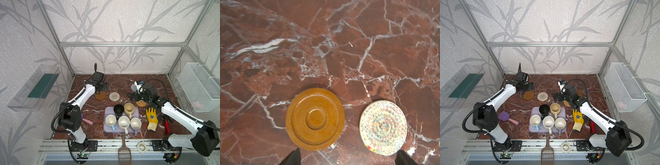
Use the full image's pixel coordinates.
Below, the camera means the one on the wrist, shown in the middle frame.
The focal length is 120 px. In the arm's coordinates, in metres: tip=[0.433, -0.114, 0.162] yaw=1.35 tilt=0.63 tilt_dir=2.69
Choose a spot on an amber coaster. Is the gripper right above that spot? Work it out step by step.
Amber coaster: at (315, 119)
Where the gripper would land: (334, 128)
Error right in the picture: about -0.038 m
Error up in the picture: about 0.017 m
Picture right, in the arm's axes = (cos(yaw), sin(yaw)) = (cos(1.35), sin(1.35)) = (0.219, 0.976)
Picture up, in the arm's axes = (-sin(yaw), cos(yaw)) = (-0.976, 0.219)
Move = error right * picture right + error up * picture up = -0.038 * (0.219, 0.976) + 0.017 * (-0.976, 0.219) = (-0.025, -0.033) m
Goal = tip + move = (0.433, -0.114) + (-0.025, -0.033) = (0.408, -0.147) m
Distance to move = sqrt((-0.025)^2 + (-0.033)^2) = 0.041 m
Lined up (within 0.02 m)? 0.041 >= 0.02, so no
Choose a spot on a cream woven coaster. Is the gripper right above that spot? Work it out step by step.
Cream woven coaster: at (382, 127)
Where the gripper would land: (334, 128)
Error right in the picture: about 0.101 m
Error up in the picture: about -0.002 m
Picture right, in the arm's axes = (cos(yaw), sin(yaw)) = (cos(1.35), sin(1.35)) = (0.219, 0.976)
Picture up, in the arm's axes = (-sin(yaw), cos(yaw)) = (-0.976, 0.219)
Move = error right * picture right + error up * picture up = 0.101 * (0.219, 0.976) + (-0.002) * (-0.976, 0.219) = (0.024, 0.098) m
Goal = tip + move = (0.433, -0.114) + (0.024, 0.098) = (0.457, -0.016) m
Distance to move = sqrt(0.024^2 + 0.098^2) = 0.101 m
Lined up (within 0.02 m)? 0.101 >= 0.02, so no
